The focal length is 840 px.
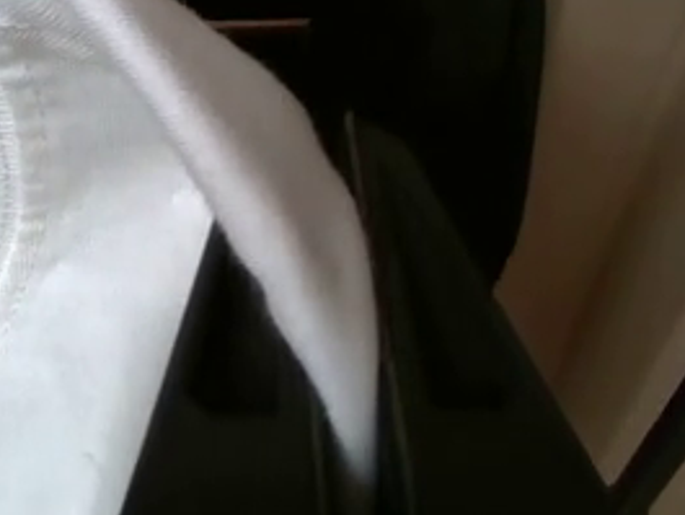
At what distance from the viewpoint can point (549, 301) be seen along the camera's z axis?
0.963 m

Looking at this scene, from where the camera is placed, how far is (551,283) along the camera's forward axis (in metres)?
0.944

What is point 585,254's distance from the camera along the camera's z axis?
888 millimetres

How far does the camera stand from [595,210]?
848 mm

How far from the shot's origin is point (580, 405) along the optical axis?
102.7 centimetres

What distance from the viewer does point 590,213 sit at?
0.852m

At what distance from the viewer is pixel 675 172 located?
75.9cm

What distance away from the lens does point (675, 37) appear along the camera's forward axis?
0.685 metres

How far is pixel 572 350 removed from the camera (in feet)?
3.219
